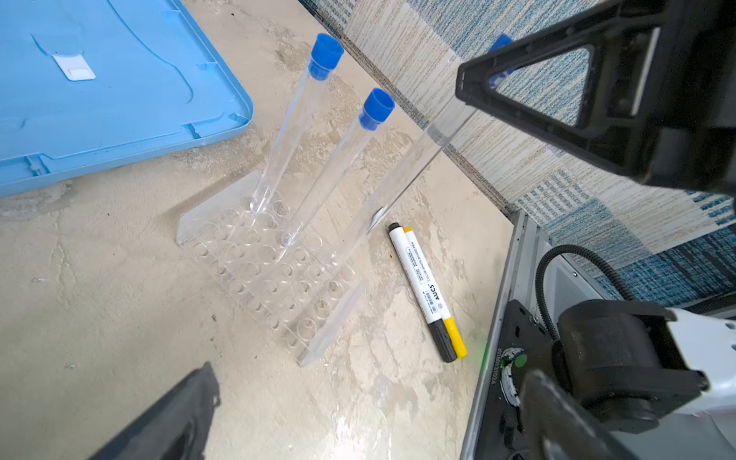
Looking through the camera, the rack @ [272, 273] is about 269 millimetres away.
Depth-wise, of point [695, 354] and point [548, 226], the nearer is point [695, 354].
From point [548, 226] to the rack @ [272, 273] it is 503 millimetres.
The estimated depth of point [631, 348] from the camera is 239 millimetres.
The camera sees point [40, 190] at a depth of 210 millimetres.
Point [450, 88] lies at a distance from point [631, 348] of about 421 millimetres.
